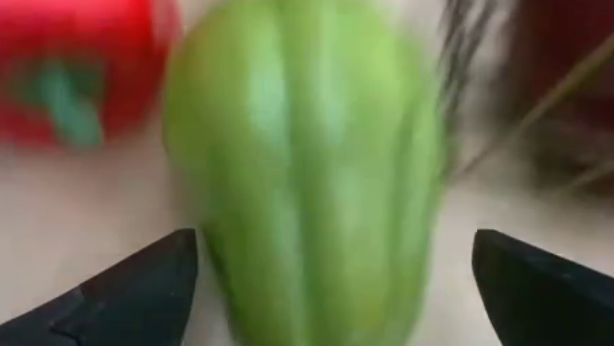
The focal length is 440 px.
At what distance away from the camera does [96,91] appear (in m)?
0.115

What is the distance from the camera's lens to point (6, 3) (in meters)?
0.092

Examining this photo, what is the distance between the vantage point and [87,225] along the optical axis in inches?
5.14

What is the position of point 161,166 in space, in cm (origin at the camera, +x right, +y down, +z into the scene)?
(-4.8, -0.2, 14.4)

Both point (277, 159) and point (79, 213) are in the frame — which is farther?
point (79, 213)

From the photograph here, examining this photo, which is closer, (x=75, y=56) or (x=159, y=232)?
(x=75, y=56)

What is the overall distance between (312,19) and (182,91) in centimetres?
3.2

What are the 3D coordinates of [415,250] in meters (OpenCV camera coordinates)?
(0.023, 0.017, 0.096)

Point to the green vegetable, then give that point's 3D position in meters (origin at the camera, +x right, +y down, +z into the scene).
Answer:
(307,173), at (0.000, 0.000, 0.087)

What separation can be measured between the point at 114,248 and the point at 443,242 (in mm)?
101

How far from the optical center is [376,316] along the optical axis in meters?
0.088

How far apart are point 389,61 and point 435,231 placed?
67 millimetres

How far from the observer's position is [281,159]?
0.286 ft

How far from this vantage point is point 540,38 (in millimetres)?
137

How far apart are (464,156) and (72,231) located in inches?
5.19

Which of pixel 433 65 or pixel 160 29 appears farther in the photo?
pixel 433 65

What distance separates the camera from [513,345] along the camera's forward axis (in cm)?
8.8

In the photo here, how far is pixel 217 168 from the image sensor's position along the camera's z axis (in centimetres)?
9.1
